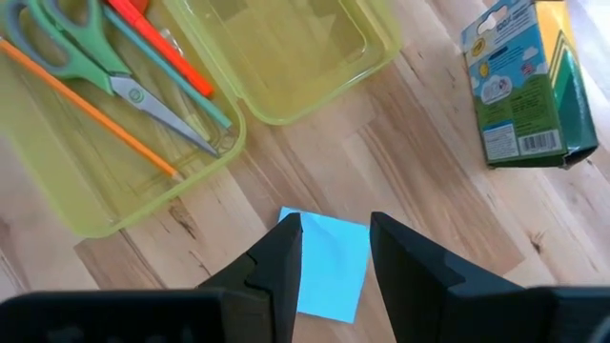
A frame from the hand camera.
Vertical misalignment, gripper frame, to the orange pencil @ x=91, y=110: how much and which way (centimetres)? Digits only. Count up as positive. -> 1.8
whats the distance gripper tips -> the orange-red pen @ x=181, y=64
(in centimetres) Digits only. -> 20.0
lateral offset of the orange pencil @ x=91, y=110 from the gripper fingers (centimetres)? Digits only. Count right as positive. -> -17.7
Sideways move to line up with the open yellow-green case @ x=125, y=181, please. (in centimetres) Digits only. Use signs: + is right. -> -15.5
would 7 centimeters of forward travel leave the gripper short of the open yellow-green case @ x=125, y=181 -> Yes.
For alignment with the crayon box @ x=529, y=80, what lateral step should the arm take (centimetres)? Digits only. Use signs: + is right. -> 13.5
